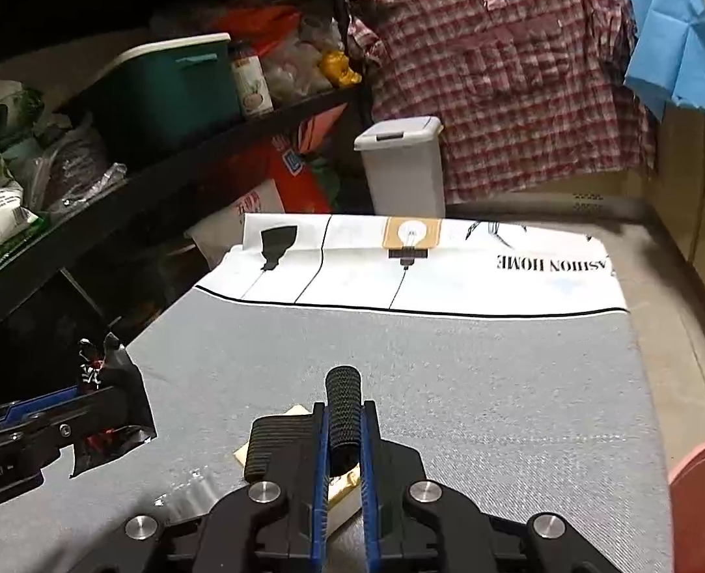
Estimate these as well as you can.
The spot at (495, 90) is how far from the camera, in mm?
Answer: The camera is 931 millimetres from the spot at (495, 90).
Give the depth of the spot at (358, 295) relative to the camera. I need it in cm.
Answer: That's 37.5 centimetres.
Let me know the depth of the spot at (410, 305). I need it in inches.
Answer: That's 13.6 inches.
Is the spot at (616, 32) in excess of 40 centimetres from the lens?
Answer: Yes
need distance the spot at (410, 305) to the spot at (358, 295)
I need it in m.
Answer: About 0.055 metres apart.
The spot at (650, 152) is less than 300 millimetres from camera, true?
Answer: No
